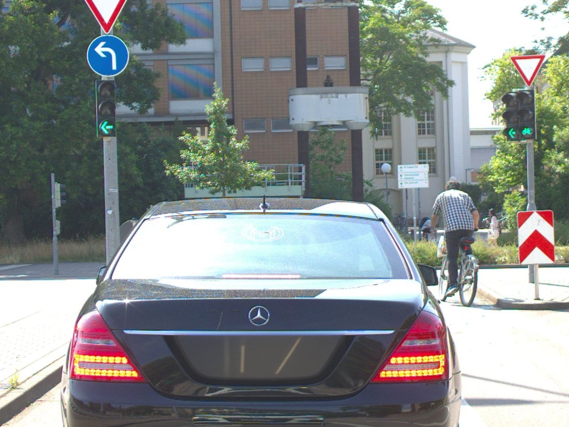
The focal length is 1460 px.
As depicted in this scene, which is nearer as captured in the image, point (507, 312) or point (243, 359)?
point (243, 359)

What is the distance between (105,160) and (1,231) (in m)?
12.1

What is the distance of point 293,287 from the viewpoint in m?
6.42

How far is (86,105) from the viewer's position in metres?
61.0

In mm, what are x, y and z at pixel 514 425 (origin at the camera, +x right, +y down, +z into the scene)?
(1587, 1450, 10035)

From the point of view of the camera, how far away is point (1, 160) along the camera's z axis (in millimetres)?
58438

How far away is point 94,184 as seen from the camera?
60.4 m

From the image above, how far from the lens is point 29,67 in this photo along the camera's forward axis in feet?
193

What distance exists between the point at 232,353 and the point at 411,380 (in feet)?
2.47

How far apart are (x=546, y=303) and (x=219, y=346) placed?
48.4 feet

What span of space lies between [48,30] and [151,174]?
24.0 ft

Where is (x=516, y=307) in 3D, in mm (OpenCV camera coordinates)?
(3268, 1313, 20523)

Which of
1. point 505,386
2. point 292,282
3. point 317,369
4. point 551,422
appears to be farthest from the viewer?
point 505,386

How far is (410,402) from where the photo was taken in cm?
599

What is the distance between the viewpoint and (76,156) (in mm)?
60497

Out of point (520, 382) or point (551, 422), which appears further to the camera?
point (520, 382)

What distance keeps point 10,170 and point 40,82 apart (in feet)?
14.7

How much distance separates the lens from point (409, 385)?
237 inches

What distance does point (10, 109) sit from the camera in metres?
60.2

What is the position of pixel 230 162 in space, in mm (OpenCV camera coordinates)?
(-1781, -1687, 48257)

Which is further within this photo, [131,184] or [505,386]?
[131,184]

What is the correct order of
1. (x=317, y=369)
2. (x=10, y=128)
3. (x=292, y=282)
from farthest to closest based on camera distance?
(x=10, y=128) > (x=292, y=282) > (x=317, y=369)

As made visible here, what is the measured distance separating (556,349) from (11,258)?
4559 centimetres
